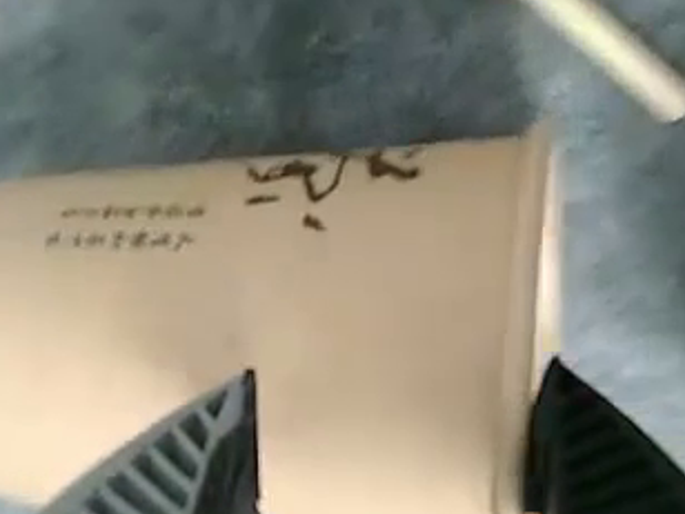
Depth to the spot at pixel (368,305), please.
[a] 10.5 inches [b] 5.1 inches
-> [b] 5.1 inches
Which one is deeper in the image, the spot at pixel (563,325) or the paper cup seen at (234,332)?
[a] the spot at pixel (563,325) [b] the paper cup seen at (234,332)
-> [a] the spot at pixel (563,325)
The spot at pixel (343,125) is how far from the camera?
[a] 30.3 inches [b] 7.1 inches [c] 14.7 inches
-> [b] 7.1 inches
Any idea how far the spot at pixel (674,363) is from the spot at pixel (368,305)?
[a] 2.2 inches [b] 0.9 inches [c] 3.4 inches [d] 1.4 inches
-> [c] 3.4 inches
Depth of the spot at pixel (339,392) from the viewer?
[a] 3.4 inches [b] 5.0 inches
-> [b] 5.0 inches
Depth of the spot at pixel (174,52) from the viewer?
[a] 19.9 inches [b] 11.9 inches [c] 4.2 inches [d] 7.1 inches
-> [d] 7.1 inches
